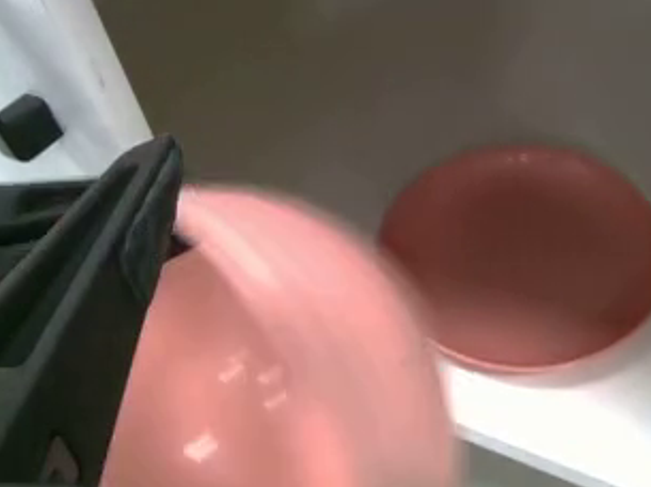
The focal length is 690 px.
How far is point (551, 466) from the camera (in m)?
0.319
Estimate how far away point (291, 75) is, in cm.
52.6
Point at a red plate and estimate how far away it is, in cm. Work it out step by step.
Location: (521, 229)
Opposite edges: (432, 308), (637, 190)
Size in pixels = √((637 − 432)² + (308 − 190)²) = 237 px
Physical size ≈ 13.6 cm
Depth = focal length × physical size / size in pixels = 690 × 13.6 / 237 = 39.6 cm
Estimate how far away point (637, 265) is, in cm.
36.8
